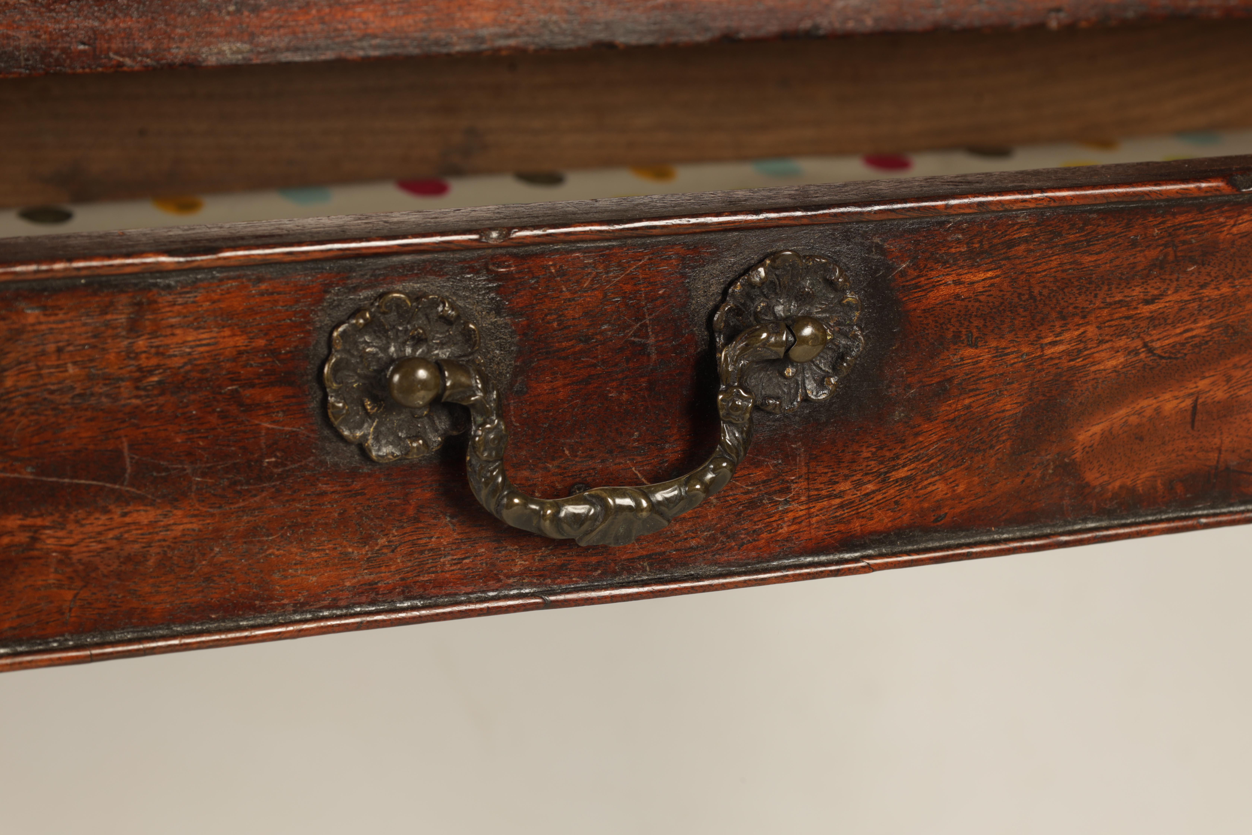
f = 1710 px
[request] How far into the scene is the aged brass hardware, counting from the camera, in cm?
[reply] 35.0 cm
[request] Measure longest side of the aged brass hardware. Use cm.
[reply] 11.2 cm
